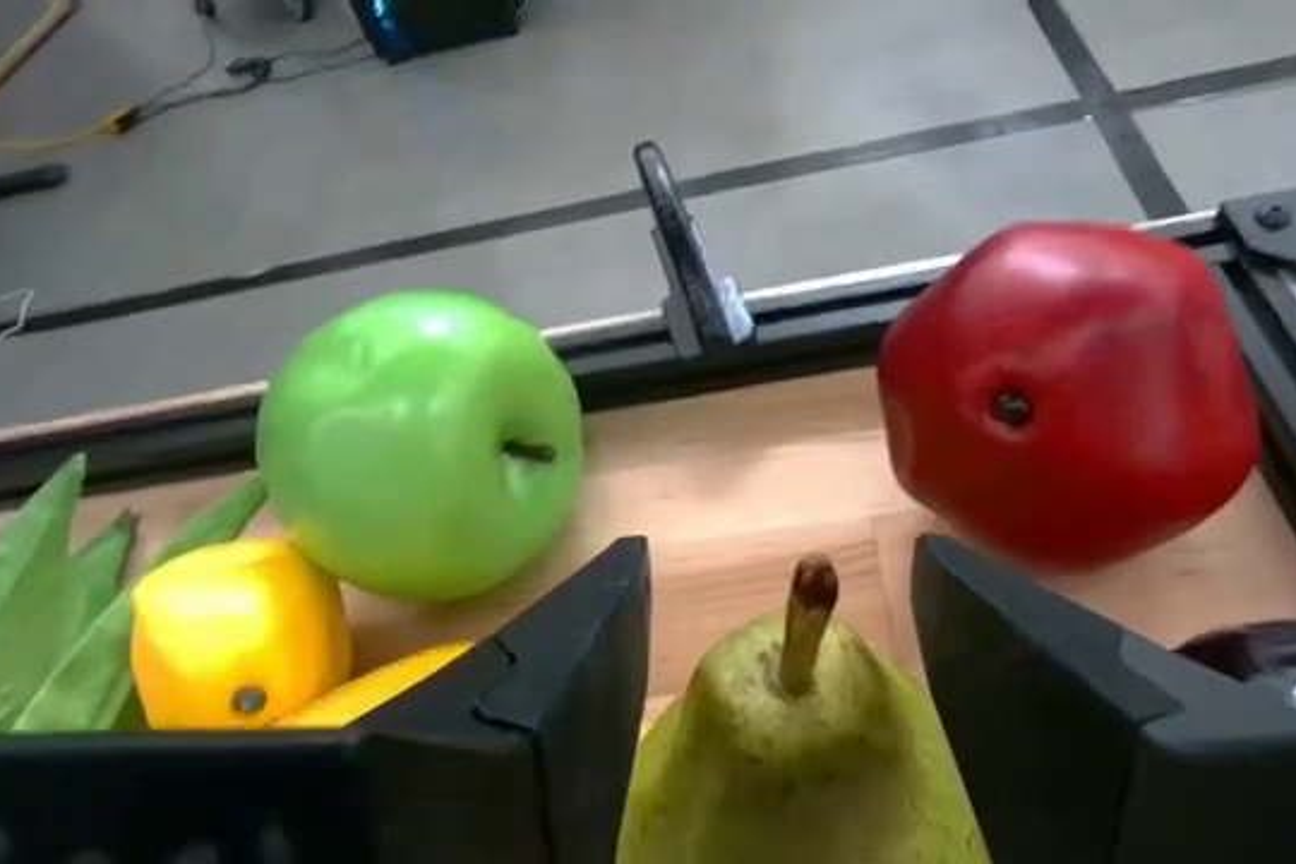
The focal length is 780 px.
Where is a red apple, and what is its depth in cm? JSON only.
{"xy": [1066, 394], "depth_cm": 15.1}
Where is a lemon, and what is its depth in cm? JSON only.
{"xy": [234, 630], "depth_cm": 17.6}
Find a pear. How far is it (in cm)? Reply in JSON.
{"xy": [805, 757], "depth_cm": 10.4}
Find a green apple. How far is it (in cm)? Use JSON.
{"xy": [418, 445], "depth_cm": 17.7}
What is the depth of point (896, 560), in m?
0.209
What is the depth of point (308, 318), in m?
1.747
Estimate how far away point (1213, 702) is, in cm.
6.1
